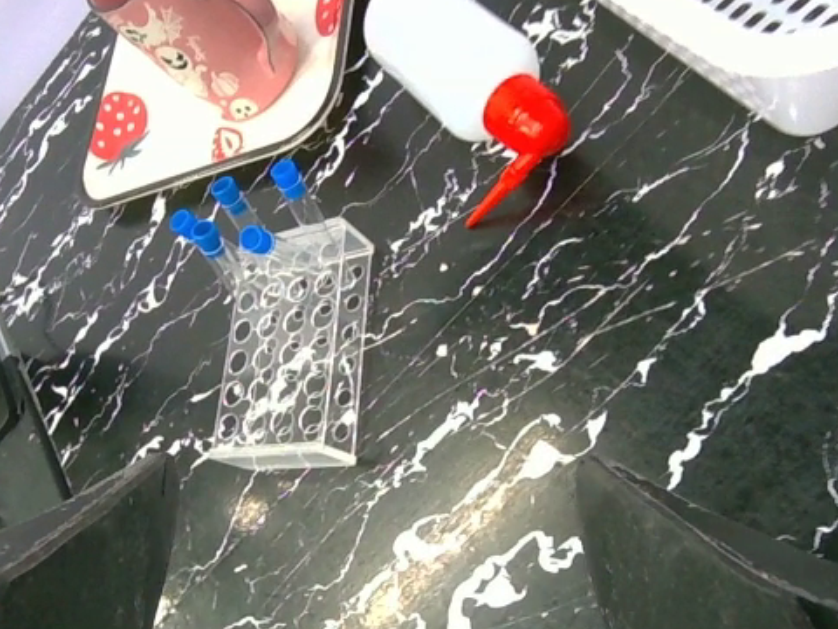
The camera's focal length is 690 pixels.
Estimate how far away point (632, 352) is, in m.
0.308
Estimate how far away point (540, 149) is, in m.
0.331
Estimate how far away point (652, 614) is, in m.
0.106
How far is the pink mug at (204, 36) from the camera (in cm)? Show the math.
True size ≈ 11.0 cm
Edges: (126, 36), (294, 36)
Apparent size = 294 − 126 = 168 px
Depth = focal length × true size ÷ apparent size = 690 × 11.0 ÷ 168 = 45.2 cm
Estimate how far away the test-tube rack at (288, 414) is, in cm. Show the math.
True size ≈ 13.4 cm
Edges: (281, 469), (301, 227)
Apparent size = √((301 − 281)² + (469 − 227)²) = 243 px
Depth = focal length × true size ÷ apparent size = 690 × 13.4 ÷ 243 = 38.0 cm
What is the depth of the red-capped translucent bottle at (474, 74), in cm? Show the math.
True size ≈ 6.2 cm
Edges: (424, 104), (530, 43)
Apparent size = √((530 − 424)² + (104 − 43)²) = 122 px
Depth = focal length × true size ÷ apparent size = 690 × 6.2 ÷ 122 = 35.1 cm
